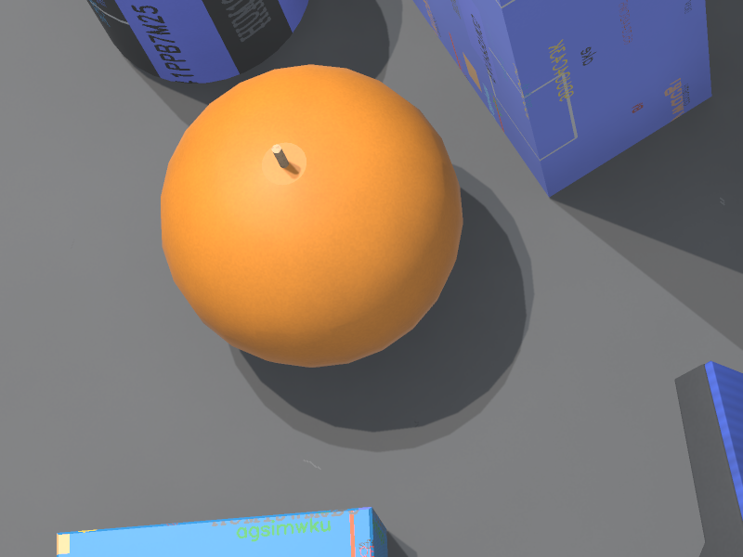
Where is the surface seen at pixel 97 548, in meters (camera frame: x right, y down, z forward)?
(-0.075, 0.074, 0.652)

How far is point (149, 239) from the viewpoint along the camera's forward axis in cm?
71.1

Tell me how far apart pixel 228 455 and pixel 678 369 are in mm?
131

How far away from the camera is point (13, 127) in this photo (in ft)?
2.399

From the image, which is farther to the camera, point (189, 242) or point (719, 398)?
point (189, 242)

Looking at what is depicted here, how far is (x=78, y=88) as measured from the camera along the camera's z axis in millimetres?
732

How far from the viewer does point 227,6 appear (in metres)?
0.680

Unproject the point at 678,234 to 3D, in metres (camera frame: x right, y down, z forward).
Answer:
(0.088, -0.013, 0.685)

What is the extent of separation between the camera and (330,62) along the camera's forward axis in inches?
28.39

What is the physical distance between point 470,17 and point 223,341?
0.129 m

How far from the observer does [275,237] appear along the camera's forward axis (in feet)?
2.047

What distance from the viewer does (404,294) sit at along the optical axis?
2.092 ft

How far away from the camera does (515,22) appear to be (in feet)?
1.929

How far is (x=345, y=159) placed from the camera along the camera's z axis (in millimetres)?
627

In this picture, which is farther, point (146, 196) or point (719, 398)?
point (146, 196)

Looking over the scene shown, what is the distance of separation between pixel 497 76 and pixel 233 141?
75mm

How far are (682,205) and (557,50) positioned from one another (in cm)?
9.2

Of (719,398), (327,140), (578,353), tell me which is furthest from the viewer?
(578,353)

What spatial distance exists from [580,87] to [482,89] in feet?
0.188

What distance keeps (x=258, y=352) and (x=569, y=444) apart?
9.3 cm

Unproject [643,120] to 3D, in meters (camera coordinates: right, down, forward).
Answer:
(0.078, -0.046, 0.684)

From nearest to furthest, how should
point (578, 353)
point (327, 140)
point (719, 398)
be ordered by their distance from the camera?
point (719, 398) → point (327, 140) → point (578, 353)
